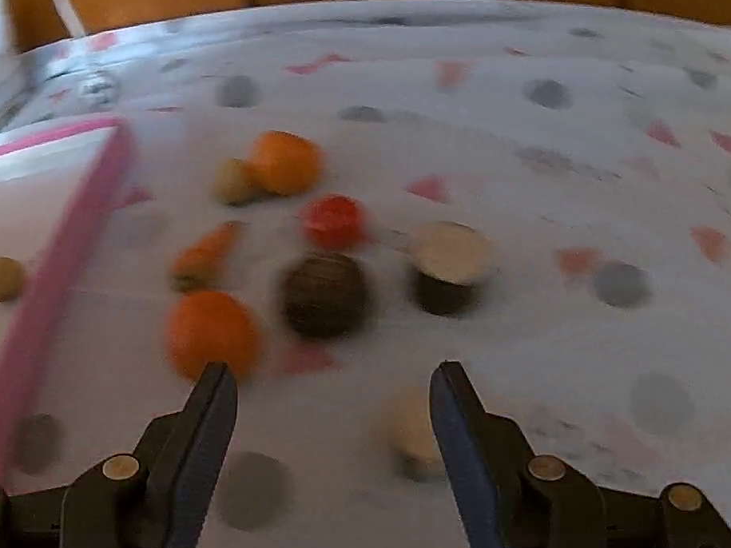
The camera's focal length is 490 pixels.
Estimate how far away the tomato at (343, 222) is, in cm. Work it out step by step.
Actual span ≈ 3.1 cm
Opposite edges: (303, 222), (366, 222)
Span in pixels = 366 - 303 = 63 px
Depth = focal length * actual span / span in pixels = 490 * 3.1 / 63 = 24.1 cm
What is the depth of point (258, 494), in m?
0.159
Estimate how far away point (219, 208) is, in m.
0.280
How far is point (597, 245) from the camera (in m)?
0.225
